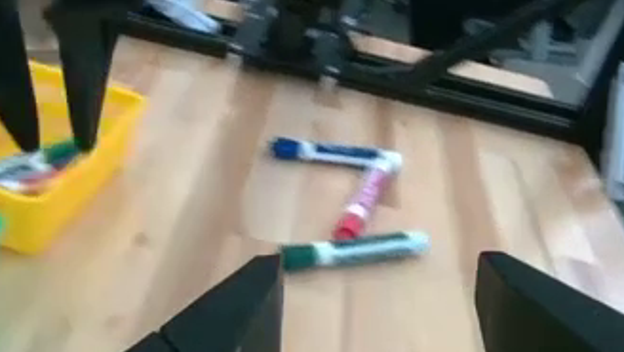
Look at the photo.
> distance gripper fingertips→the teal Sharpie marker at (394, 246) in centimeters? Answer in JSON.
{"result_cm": 35.5}
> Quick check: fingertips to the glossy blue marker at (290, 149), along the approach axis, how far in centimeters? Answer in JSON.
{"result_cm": 42.6}
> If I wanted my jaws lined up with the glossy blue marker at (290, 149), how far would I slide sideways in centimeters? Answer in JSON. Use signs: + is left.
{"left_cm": 4.6}
